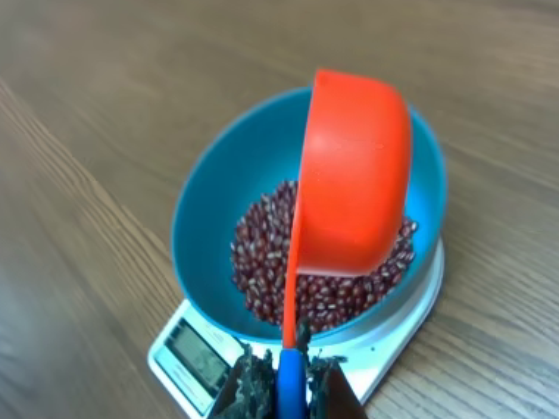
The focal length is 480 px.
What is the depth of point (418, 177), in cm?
30.0
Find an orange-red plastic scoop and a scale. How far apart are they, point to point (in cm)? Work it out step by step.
Orange-red plastic scoop: pixel (358, 135), depth ≈ 13.8 cm
Scale: pixel (194, 352), depth ≈ 34.9 cm
Difference in the image plane ≈ 15.8 cm
Depth difference = 34.9 - 13.8 = 21.1 cm
Distance = sqrt(difference in the image plane^2 + depth difference^2) = sqrt(15.8^2 + 21.1^2) = 26.4 cm
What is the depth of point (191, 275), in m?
0.288
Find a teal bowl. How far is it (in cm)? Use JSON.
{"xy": [250, 159], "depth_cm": 33.9}
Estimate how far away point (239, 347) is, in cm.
33.2
